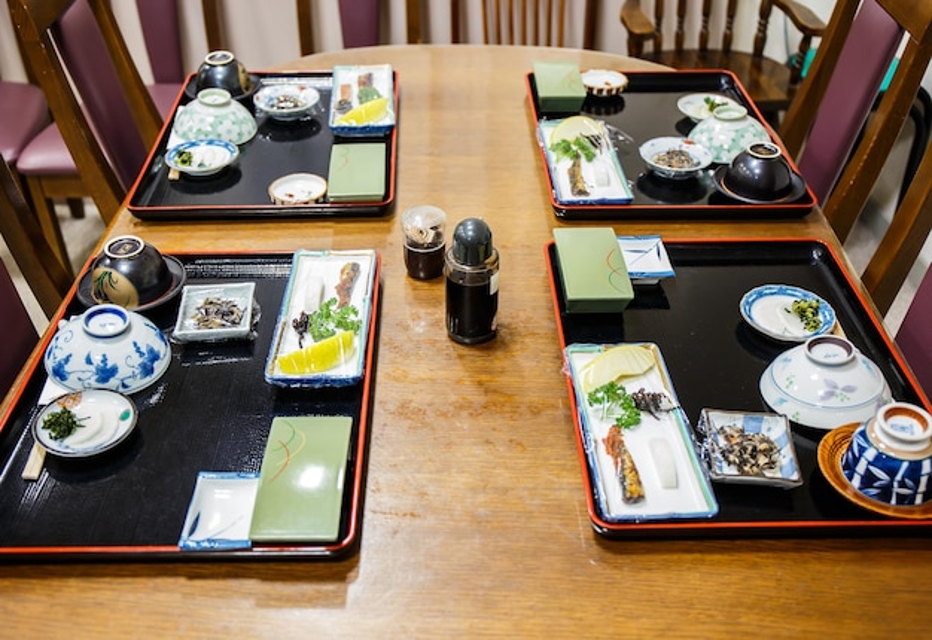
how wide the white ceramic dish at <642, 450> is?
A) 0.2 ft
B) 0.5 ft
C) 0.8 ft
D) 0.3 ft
D

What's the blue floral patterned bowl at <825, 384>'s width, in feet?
0.4 ft.

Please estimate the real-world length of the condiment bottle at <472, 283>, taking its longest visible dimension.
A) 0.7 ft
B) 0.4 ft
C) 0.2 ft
B

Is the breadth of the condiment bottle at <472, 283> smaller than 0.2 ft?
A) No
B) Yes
B

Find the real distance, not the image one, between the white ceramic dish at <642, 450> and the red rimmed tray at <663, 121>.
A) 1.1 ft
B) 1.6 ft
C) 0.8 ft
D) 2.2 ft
D

